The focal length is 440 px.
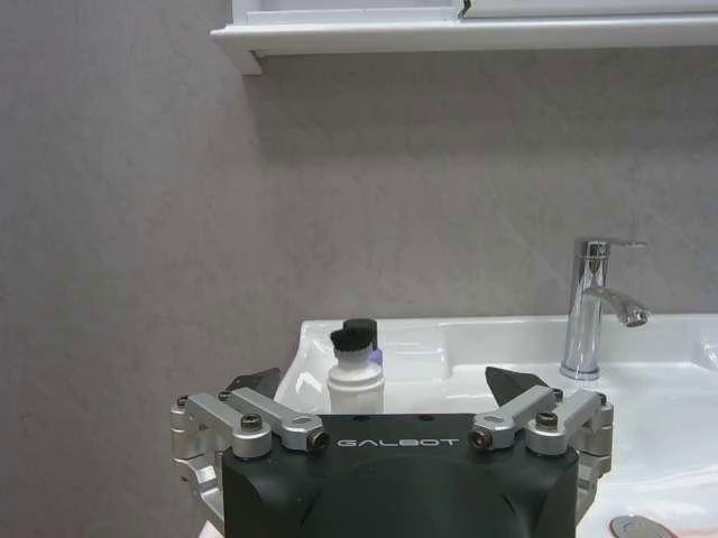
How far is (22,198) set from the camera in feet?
2.20

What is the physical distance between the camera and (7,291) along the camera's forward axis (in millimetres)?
689

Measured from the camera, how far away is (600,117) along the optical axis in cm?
63.7

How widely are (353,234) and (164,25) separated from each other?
1.349ft

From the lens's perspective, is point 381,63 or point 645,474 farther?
point 381,63

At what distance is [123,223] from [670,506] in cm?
82.2

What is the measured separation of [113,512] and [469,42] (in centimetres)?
91.0

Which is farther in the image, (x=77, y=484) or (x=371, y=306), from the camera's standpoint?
(x=77, y=484)

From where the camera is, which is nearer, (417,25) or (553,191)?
(417,25)

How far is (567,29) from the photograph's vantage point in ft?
1.68

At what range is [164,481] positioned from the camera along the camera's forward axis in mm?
728

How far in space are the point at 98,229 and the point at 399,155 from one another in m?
0.48

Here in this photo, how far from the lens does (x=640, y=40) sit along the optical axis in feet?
1.78

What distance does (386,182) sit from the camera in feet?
2.15

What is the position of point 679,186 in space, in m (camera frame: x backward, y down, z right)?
(-0.649, -0.132, 0.475)

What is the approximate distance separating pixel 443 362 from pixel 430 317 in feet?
0.26

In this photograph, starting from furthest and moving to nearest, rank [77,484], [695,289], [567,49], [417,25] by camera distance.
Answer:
[77,484], [695,289], [567,49], [417,25]

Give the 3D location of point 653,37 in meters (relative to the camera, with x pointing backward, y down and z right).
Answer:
(-0.527, -0.288, 0.355)

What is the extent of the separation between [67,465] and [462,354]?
67.6 centimetres

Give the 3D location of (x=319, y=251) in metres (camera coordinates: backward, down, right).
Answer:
(-0.671, -0.035, -0.063)

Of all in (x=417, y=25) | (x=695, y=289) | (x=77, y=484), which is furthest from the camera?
(x=77, y=484)

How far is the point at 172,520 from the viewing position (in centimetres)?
73.8

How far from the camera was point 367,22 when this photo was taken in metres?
0.51
